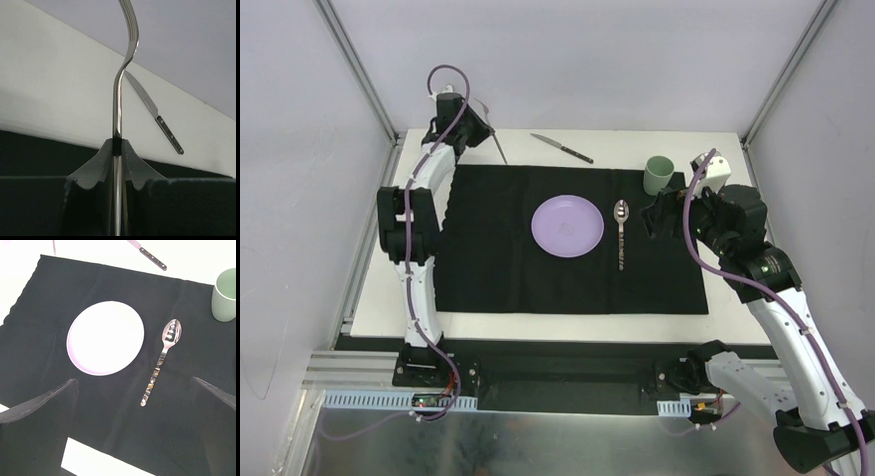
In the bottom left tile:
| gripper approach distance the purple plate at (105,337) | 276 mm |
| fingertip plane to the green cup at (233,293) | 297 mm |
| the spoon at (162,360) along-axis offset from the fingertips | 199 mm |
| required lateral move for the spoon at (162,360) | right |
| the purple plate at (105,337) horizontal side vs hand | left |
